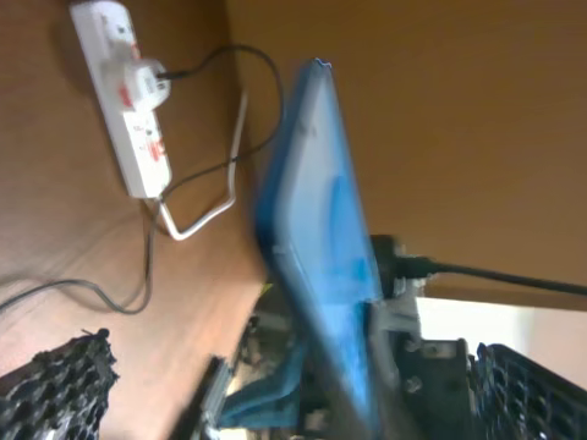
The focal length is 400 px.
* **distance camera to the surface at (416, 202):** 0.809 m.
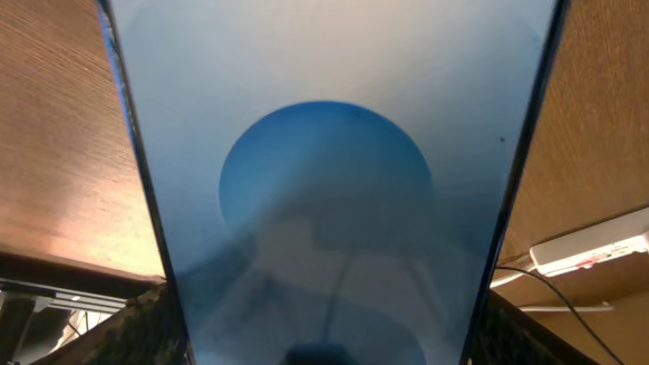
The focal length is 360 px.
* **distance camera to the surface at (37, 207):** 0.275 m.
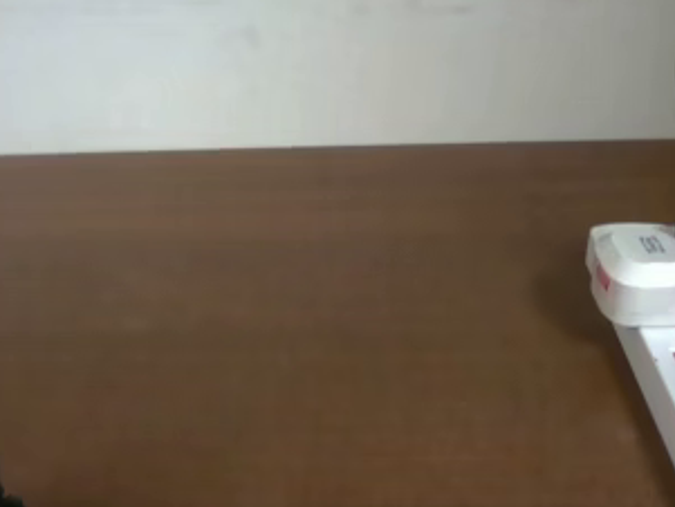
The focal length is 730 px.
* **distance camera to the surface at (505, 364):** 0.377 m.
